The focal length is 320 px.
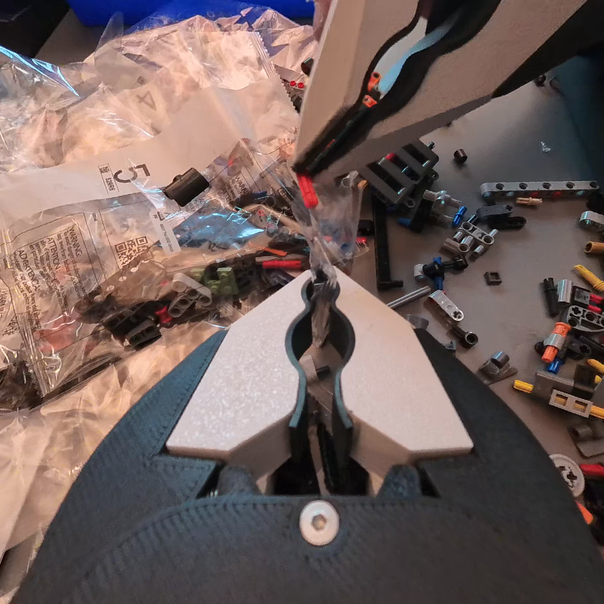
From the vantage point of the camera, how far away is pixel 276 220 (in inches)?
7.66

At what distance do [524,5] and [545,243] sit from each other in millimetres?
160

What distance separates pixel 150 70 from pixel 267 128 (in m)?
0.143

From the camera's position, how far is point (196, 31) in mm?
248

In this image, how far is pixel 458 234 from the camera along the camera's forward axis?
0.205 meters

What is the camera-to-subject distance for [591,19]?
9.1 centimetres

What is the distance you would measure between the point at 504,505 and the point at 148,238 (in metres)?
0.188

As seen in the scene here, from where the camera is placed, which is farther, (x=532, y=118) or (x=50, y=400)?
(x=532, y=118)

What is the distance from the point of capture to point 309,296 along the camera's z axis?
0.120 metres

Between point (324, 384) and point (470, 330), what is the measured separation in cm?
9.4

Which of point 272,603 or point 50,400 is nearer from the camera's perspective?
point 272,603

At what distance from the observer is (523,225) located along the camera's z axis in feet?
0.678

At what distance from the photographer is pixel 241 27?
0.283 meters

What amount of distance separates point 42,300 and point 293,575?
0.623 ft

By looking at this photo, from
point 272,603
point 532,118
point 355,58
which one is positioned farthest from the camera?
point 532,118

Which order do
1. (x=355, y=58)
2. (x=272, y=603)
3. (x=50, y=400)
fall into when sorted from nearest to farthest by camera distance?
(x=272, y=603) < (x=355, y=58) < (x=50, y=400)

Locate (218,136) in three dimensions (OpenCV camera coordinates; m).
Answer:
(-0.051, -0.103, 0.202)

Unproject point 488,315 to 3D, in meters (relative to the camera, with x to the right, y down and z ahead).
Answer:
(0.114, 0.008, 0.187)

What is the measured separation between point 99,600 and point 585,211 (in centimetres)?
28.9

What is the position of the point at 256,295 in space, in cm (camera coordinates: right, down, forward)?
(-2.7, -0.4, 19.6)

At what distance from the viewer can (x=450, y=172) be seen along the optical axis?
236mm

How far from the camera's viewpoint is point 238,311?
0.622 feet
